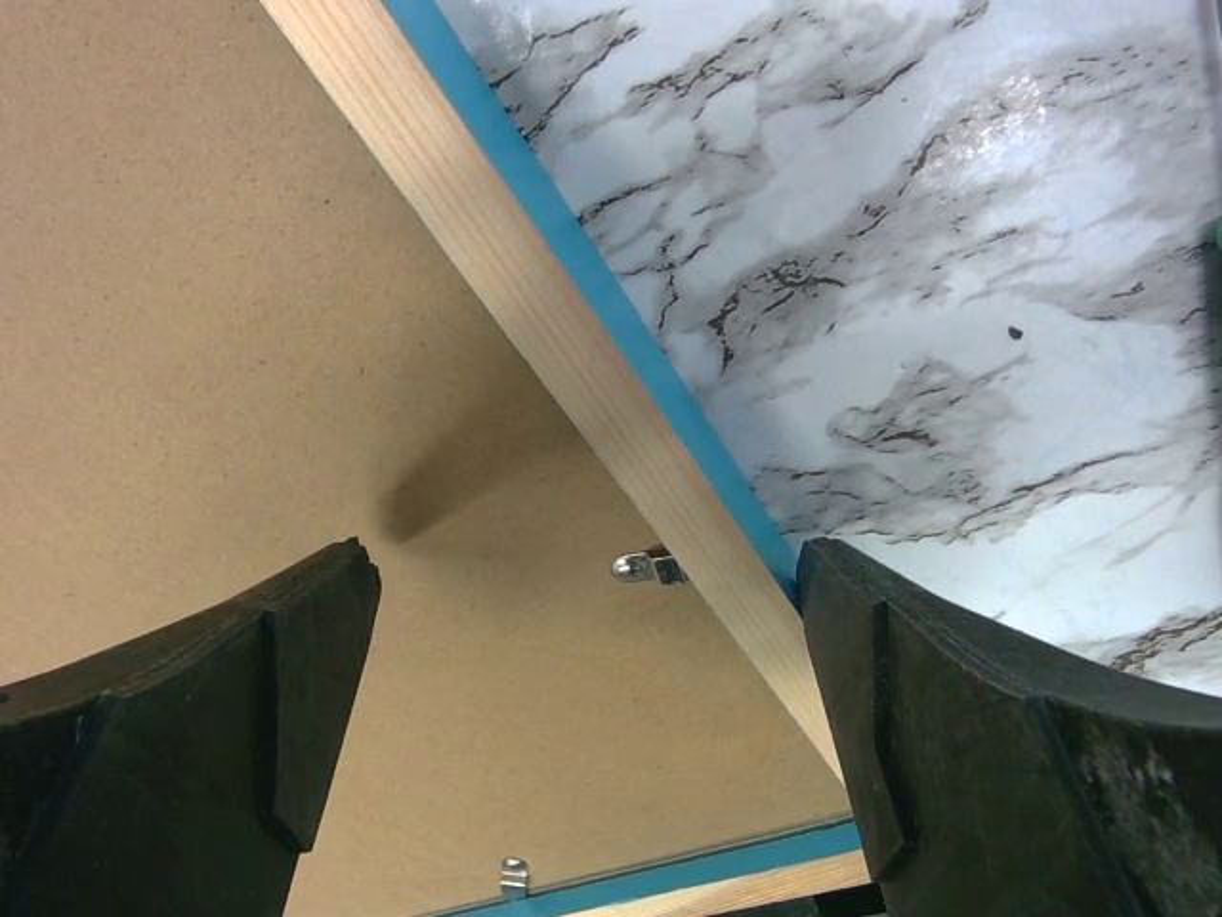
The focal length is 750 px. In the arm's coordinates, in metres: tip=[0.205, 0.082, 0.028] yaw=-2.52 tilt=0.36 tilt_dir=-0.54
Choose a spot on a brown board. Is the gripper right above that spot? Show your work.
Brown board: pixel (252, 371)
Where the gripper would land: (595, 526)
Gap right in the image ≈ -0.069 m
Gap up in the image ≈ 0.033 m
Image right, in the arm's axes = (cos(yaw), sin(yaw)) = (cos(-2.52), sin(-2.52)) = (-0.813, -0.582)
Image up, in the arm's axes = (-sin(yaw), cos(yaw)) = (0.582, -0.813)
Move = gap right × image right + gap up × image up = -0.069 × (-0.813, -0.582) + 0.033 × (0.582, -0.813) = (0.075, 0.013) m
New position = tip + move = (0.205, 0.082) + (0.075, 0.013) = (0.280, 0.095) m
Distance to move = √(0.075² + 0.013²) = 0.076 m
Lined up (within 0.02 m)? 0.076 ≥ 0.02, so no
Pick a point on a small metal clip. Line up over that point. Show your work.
Small metal clip: pixel (655, 564)
Where the gripper would land: (595, 526)
Gap right in the image ≈ 0.013 m
Gap up in the image ≈ -0.008 m
Image right, in the arm's axes = (cos(yaw), sin(yaw)) = (cos(-2.52), sin(-2.52)) = (-0.813, -0.582)
Image up, in the arm's axes = (-sin(yaw), cos(yaw)) = (0.582, -0.813)
Move = gap right × image right + gap up × image up = 0.013 × (-0.813, -0.582) + (-0.008) × (0.582, -0.813) = (-0.015, -0.001) m
New position = tip + move = (0.205, 0.082) + (-0.015, -0.001) = (0.190, 0.081) m
Distance to move = √((-0.015)² + (-0.001)²) = 0.015 m
Lined up already (within 0.02 m)? 0.015 < 0.02, so yes
